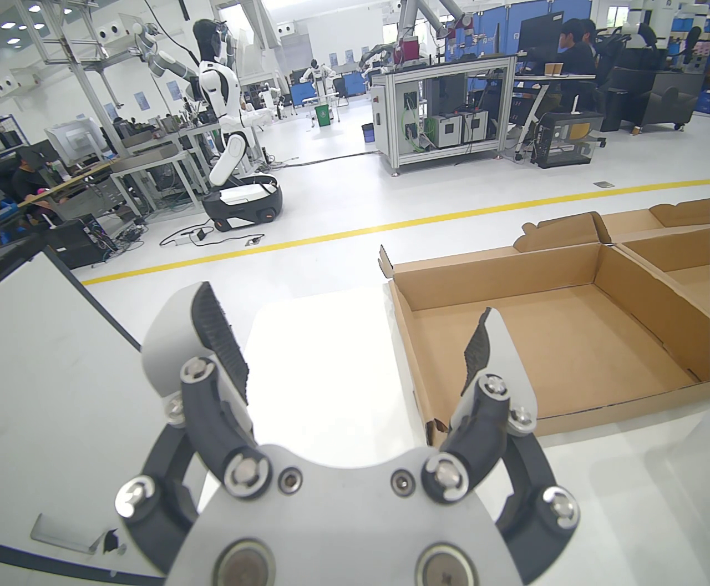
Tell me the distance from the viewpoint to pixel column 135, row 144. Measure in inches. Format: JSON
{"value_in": 121.6}
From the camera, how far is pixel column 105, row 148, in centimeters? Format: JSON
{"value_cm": 301.8}
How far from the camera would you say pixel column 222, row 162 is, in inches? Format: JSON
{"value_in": 87.0}
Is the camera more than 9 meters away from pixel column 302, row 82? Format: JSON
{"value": false}
